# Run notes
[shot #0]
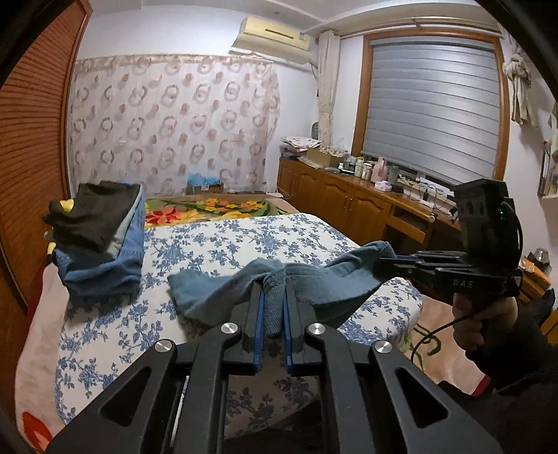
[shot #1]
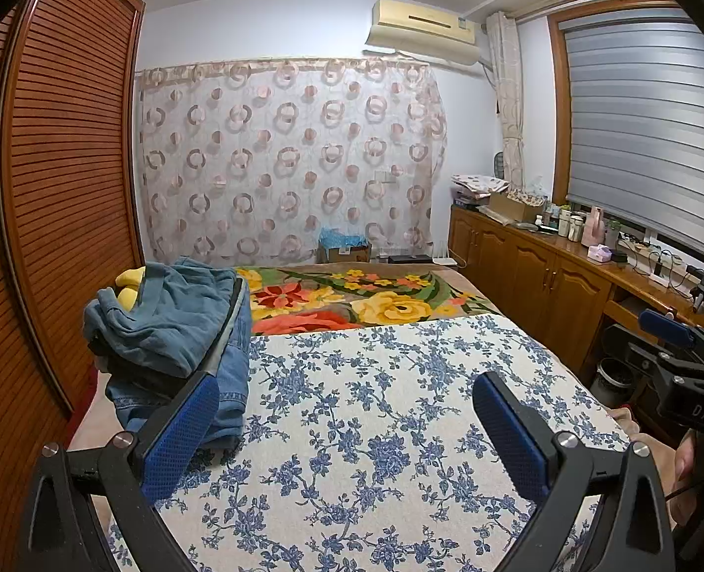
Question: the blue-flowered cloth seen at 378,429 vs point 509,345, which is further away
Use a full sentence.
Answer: Between point 509,345 and the blue-flowered cloth seen at 378,429, the one that lies farther from the camera is point 509,345.

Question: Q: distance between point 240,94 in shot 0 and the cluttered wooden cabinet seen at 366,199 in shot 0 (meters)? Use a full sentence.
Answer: The 3D distance between point 240,94 in shot 0 and the cluttered wooden cabinet seen at 366,199 in shot 0 comes to 1.65 metres.

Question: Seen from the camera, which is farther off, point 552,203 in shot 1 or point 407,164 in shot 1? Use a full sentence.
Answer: Of the pair point 552,203 in shot 1 and point 407,164 in shot 1, the one farther out is point 407,164 in shot 1.

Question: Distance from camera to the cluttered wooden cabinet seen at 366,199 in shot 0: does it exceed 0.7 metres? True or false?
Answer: true

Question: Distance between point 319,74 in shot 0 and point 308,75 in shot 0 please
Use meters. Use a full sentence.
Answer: The vector from point 319,74 in shot 0 to point 308,75 in shot 0 has a length of 0.17 metres.

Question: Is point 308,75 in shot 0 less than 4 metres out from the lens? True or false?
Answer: true

